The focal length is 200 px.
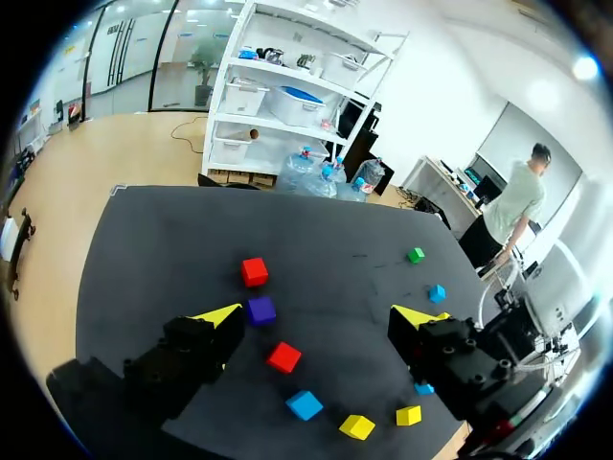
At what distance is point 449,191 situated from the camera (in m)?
2.80

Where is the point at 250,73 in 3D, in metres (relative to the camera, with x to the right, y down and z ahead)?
(-0.526, -1.297, 1.179)

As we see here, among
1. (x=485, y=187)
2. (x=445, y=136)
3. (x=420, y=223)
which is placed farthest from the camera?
(x=445, y=136)

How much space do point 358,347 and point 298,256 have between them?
0.19m

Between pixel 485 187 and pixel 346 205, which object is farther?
pixel 485 187

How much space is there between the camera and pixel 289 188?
1461 millimetres

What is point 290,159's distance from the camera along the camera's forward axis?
1.40m

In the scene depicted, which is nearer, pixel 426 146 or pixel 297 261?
pixel 297 261

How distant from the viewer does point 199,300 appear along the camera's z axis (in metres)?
0.23

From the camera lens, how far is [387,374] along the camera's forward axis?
26.2cm

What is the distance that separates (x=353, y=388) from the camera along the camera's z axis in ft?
0.76

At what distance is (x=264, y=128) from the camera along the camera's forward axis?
162.4cm

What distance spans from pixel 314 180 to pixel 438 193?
2.79m

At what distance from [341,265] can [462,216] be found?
3.20 metres

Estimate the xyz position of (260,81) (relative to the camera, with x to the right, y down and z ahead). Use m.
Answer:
(-0.455, -1.246, 1.260)

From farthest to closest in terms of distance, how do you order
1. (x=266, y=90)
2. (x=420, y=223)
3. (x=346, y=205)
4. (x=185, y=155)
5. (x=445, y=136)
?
(x=445, y=136)
(x=185, y=155)
(x=266, y=90)
(x=420, y=223)
(x=346, y=205)

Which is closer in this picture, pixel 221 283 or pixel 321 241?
pixel 221 283

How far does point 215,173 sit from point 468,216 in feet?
11.10

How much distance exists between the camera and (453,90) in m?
1.69

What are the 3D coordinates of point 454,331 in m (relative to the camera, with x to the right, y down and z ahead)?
(0.057, 0.040, 0.061)

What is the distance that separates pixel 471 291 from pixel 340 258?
56.7 cm

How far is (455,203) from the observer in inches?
106.76

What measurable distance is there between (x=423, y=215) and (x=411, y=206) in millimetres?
2144
